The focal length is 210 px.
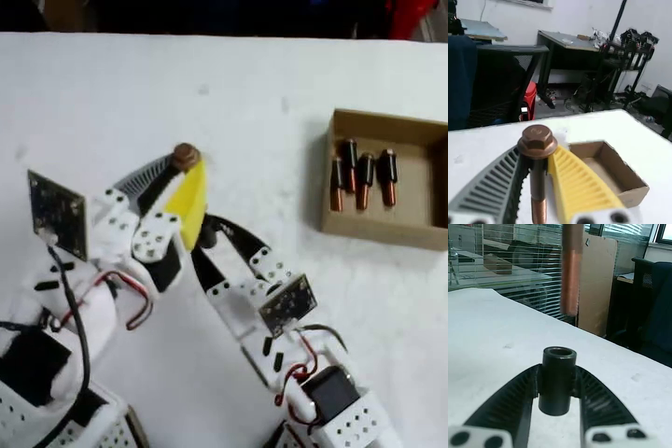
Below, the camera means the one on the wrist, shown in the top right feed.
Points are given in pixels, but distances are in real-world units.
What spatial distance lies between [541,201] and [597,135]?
456mm

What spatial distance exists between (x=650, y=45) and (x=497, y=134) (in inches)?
81.88

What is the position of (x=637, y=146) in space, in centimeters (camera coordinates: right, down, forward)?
(20.5, 9.1, 58.3)

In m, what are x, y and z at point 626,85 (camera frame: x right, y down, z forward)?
(0.865, -0.343, 2.818)

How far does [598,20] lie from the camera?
2.398 meters

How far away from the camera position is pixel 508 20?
6.149 ft

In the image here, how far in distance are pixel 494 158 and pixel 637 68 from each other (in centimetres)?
215.1

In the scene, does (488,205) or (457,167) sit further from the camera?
(457,167)

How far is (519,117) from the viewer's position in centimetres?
75.7

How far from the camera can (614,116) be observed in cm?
70.1

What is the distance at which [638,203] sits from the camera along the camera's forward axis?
1.306 feet

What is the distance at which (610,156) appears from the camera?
0.463 meters

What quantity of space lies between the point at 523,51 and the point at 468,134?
10.23 inches

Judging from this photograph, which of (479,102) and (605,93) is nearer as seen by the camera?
(479,102)

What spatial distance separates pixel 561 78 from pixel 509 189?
2.334 m

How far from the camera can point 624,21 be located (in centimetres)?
259.8

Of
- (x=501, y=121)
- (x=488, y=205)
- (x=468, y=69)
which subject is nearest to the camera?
(x=488, y=205)

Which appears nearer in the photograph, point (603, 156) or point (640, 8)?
point (603, 156)

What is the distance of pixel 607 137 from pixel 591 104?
167.5cm

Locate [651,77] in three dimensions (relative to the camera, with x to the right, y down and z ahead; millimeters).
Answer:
(1044, -395, 2519)

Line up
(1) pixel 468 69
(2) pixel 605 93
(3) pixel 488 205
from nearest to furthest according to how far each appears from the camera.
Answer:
(3) pixel 488 205, (1) pixel 468 69, (2) pixel 605 93

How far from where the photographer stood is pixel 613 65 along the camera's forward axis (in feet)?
6.768

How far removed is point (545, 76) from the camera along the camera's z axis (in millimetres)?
2050
